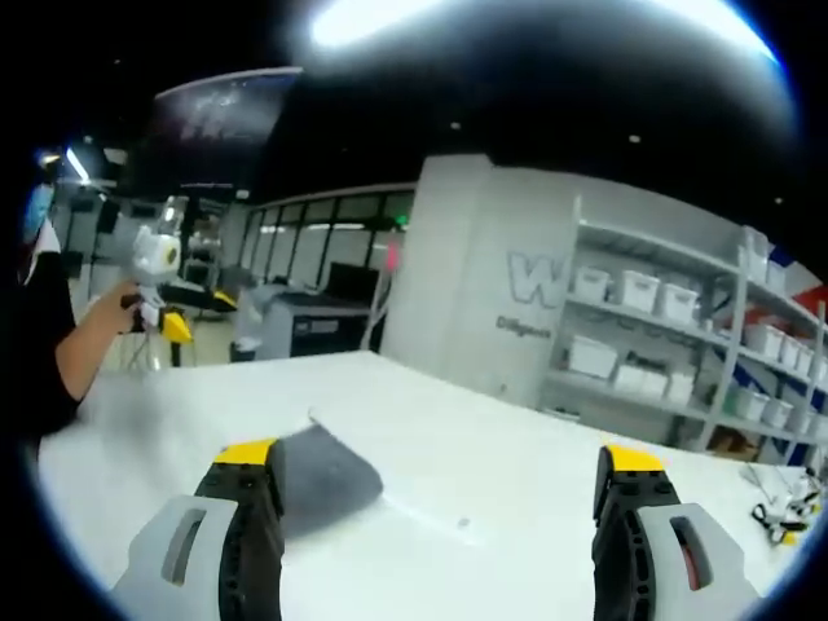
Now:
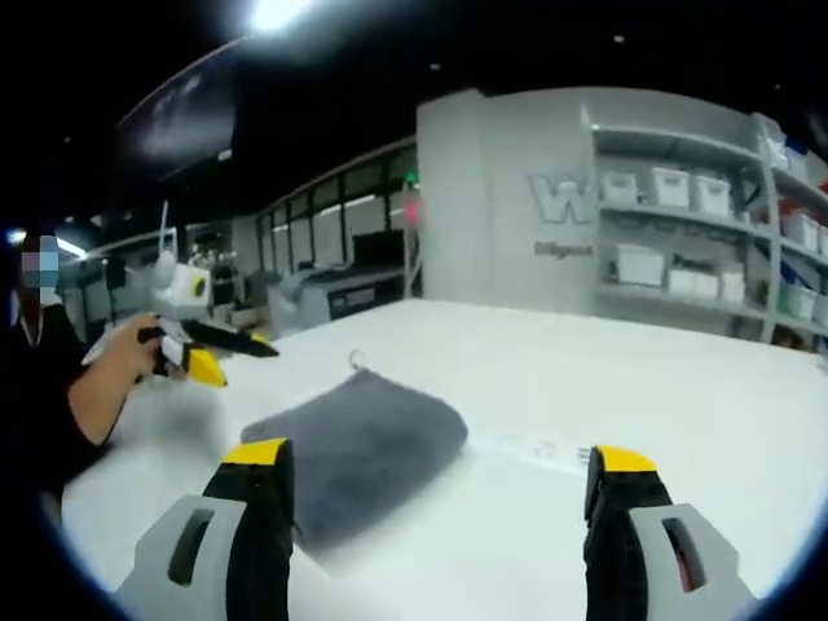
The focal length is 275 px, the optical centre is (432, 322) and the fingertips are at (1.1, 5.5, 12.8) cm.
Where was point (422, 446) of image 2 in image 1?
[349, 492]
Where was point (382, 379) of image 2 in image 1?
[330, 436]
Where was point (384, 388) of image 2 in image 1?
[330, 443]
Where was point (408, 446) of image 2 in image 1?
[337, 490]
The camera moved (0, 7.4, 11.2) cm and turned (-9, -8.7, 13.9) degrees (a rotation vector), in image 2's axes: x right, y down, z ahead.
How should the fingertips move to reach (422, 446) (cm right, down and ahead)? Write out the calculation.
Match in image 1: (349, 492)
Lens distortion: too large to triangulate
Depth ≈ 21.4 cm
Right of the camera ≈ -0.8 cm
Down from the camera ≈ 10.5 cm
From the fingertips = (right, down, depth) - fingertips = (-0.8, 10.5, 21.4) - (1.1, 5.5, 12.8) = (-1.9, 5.0, 8.6) cm
Between the fingers? no
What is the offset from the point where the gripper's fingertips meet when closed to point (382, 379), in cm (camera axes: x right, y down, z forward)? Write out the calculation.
Match in image 1: (330, 436)
Lens distortion: too large to triangulate
Depth ≈ 31.0 cm
Right of the camera ≈ -5.8 cm
Down from the camera ≈ 6.6 cm
From the fingertips = (right, down, depth) - fingertips = (-5.8, 6.6, 31.0) - (1.1, 5.5, 12.8) = (-6.9, 1.1, 18.2) cm
Between the fingers? no
